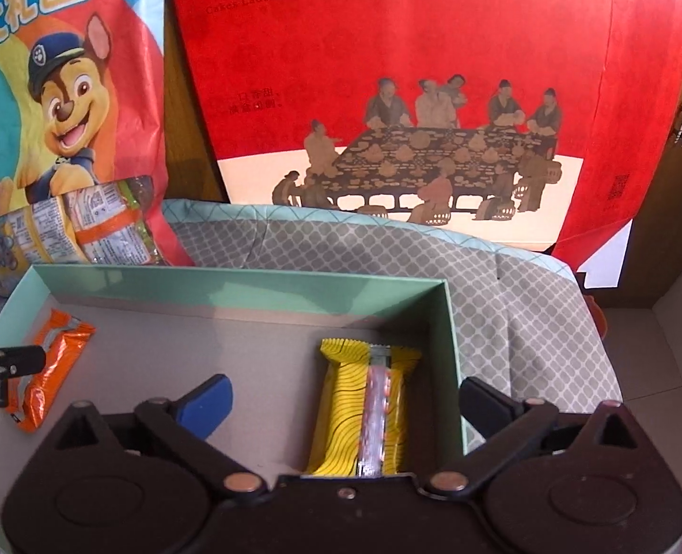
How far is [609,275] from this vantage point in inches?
17.27

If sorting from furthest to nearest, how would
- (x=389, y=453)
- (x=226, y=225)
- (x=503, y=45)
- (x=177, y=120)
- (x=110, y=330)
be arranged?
(x=226, y=225), (x=177, y=120), (x=110, y=330), (x=503, y=45), (x=389, y=453)

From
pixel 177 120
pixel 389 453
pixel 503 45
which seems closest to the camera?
pixel 389 453

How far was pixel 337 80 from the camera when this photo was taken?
9.87 inches

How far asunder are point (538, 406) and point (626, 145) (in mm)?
378

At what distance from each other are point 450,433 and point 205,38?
0.32 metres

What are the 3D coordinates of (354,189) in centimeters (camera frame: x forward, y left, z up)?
(32.7, -1.3, 8.3)

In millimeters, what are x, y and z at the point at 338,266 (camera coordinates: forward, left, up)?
(314, 2, 10)

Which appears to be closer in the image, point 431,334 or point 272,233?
point 431,334

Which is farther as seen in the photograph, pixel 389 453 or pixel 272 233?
pixel 272 233

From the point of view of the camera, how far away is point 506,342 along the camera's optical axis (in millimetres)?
252

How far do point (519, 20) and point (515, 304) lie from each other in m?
0.24

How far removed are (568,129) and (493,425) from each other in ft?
0.97

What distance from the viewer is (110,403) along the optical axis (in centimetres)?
21.7

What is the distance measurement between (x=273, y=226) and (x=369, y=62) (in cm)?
17.8

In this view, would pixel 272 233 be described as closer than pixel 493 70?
No

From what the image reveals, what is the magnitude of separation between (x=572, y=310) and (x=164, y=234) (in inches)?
15.04

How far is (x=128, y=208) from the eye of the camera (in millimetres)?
262

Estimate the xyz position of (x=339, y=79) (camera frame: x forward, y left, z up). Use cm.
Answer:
(24.9, 0.2, 15.7)

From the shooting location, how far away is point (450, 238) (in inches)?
12.84

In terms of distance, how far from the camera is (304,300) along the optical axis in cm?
24.8

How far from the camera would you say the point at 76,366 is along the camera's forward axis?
237 millimetres

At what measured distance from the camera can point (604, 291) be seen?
80.9 centimetres
